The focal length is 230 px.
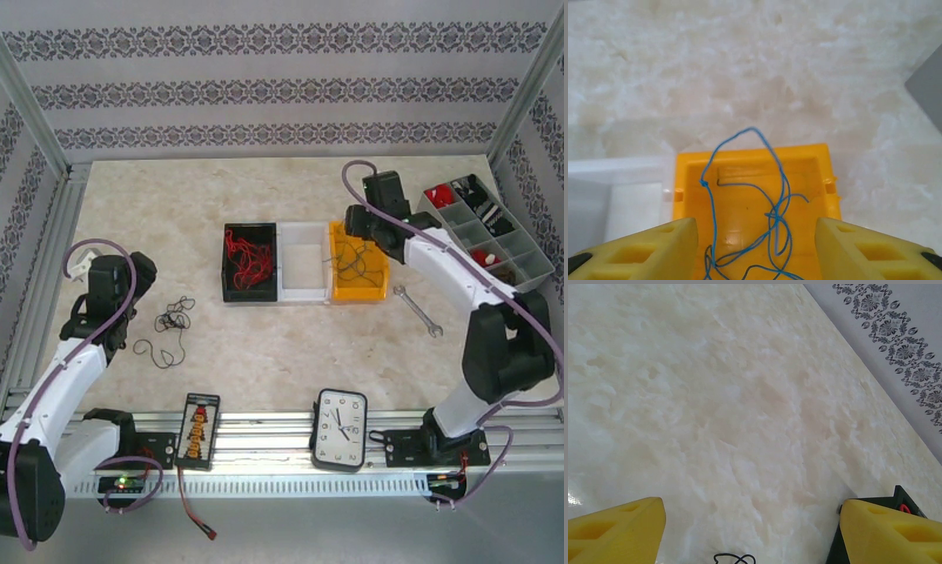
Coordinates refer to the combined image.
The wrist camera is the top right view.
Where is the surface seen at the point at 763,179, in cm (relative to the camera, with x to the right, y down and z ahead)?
(0.9, 3.9, 24.6)

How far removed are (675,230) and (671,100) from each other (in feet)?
0.790

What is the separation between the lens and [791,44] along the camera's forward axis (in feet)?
0.975

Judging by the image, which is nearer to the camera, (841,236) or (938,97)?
(841,236)

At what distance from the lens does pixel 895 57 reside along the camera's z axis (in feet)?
0.911

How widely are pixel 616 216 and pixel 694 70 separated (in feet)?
0.645

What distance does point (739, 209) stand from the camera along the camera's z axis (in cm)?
24.0

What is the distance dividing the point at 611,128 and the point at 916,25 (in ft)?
1.333

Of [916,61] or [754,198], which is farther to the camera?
[916,61]

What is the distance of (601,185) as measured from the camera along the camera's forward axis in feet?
0.832

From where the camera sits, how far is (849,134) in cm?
25.5

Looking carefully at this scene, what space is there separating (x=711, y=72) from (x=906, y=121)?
239 millimetres

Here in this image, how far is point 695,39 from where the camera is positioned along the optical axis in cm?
31.5

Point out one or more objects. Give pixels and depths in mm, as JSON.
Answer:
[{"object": "orange bin", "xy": [801, 150], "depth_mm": 178}]

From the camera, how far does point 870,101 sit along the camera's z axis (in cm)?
26.4

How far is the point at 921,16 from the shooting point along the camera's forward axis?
29.2cm

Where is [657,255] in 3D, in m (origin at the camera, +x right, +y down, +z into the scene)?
(-0.027, 0.031, 0.063)

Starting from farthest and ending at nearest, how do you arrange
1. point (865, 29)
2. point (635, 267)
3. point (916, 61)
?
point (865, 29), point (916, 61), point (635, 267)
